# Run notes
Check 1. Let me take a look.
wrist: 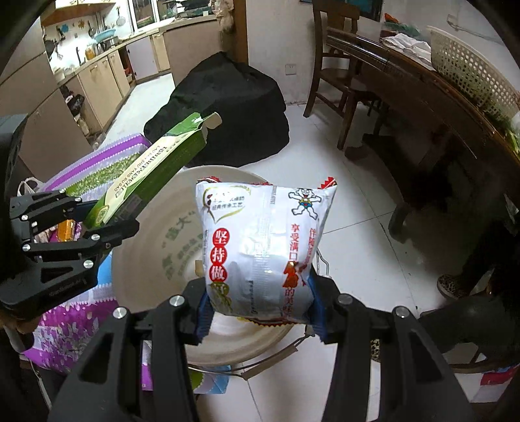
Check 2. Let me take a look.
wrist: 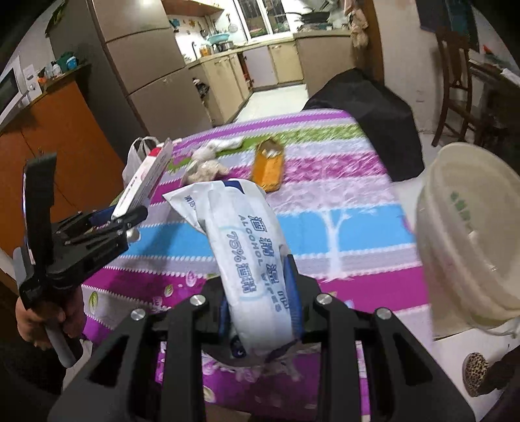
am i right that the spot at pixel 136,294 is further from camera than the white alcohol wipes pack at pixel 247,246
Yes.
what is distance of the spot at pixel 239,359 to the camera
~0.076 m.
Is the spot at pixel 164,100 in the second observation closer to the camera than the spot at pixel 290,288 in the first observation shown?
No.
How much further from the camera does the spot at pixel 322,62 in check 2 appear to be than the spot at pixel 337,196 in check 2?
~0.908 m.
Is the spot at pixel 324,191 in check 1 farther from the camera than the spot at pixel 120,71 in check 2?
No.
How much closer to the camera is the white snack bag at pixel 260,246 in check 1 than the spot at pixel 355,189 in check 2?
0.172 m.
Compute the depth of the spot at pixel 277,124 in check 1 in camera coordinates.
~1.107 m.
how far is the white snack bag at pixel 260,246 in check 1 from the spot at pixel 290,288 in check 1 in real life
~0.022 m.
